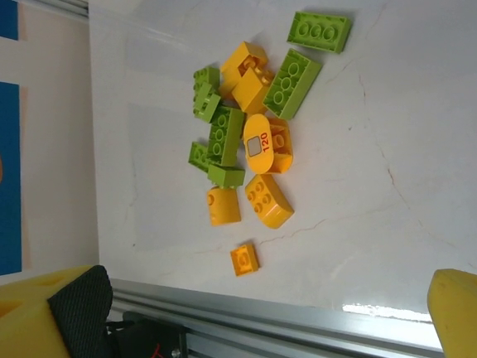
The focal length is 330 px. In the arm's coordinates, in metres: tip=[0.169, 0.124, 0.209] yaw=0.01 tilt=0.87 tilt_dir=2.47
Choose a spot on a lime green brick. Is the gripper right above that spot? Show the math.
Lime green brick: pixel (227, 120)
Where the gripper would land: (451, 218)
Error right in the picture ~ -0.208 m
Error up in the picture ~ 0.092 m
Picture right, in the arm's axes = (cos(yaw), sin(yaw)) = (cos(0.01), sin(0.01)) = (1.000, 0.010)
Picture up, in the arm's axes = (-sin(yaw), cos(yaw)) = (-0.010, 1.000)
Move = error right * picture right + error up * picture up = -0.208 * (1.000, 0.010) + 0.092 * (-0.010, 1.000) = (-0.209, 0.090) m
Target = tip + move = (0.169, 0.124) + (-0.209, 0.090) = (-0.040, 0.214) m
Distance to move = sqrt((-0.209)**2 + 0.090**2) = 0.228 m
Lined up (within 0.02 m)? 0.228 >= 0.02, so no
